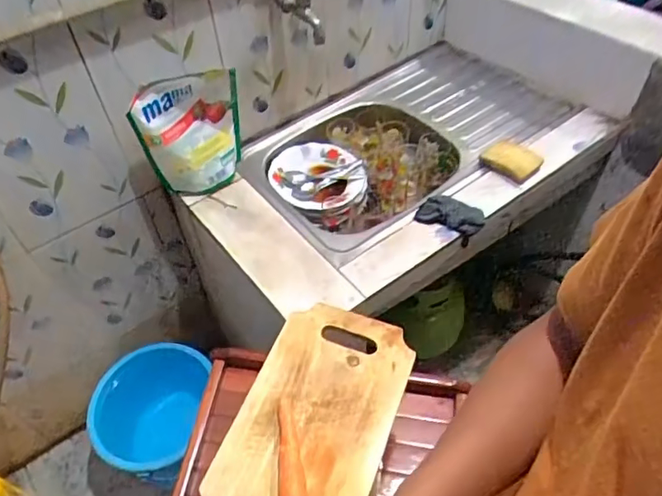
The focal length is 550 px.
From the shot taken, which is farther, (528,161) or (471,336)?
(471,336)

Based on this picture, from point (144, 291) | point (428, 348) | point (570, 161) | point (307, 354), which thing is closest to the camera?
point (307, 354)

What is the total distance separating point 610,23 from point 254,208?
78.7 cm

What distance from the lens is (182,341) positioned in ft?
4.614

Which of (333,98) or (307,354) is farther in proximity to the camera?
(333,98)

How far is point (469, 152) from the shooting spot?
119.3 cm

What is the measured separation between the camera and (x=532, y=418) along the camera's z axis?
1.378 feet

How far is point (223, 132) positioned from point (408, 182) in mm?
420

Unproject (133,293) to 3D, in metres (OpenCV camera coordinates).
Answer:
(-0.462, 0.107, 1.254)

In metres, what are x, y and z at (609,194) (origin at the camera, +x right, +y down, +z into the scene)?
(0.663, -0.127, 1.345)

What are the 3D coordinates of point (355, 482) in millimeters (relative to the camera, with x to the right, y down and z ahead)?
(27, 263, 614)

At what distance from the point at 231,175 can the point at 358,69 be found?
0.502 metres

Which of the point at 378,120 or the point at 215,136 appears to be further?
the point at 378,120

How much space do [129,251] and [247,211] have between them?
12.28 inches

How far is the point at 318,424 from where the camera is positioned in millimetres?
666

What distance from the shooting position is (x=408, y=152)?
4.047ft

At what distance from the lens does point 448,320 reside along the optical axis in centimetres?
147.7

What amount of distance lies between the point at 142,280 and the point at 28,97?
0.515 meters

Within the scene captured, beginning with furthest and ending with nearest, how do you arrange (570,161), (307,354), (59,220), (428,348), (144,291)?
(428,348)
(144,291)
(570,161)
(59,220)
(307,354)

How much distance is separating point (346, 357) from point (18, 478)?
1205 mm

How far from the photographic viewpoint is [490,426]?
422 mm

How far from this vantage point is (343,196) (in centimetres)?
117.5

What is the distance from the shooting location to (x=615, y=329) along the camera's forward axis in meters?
0.329
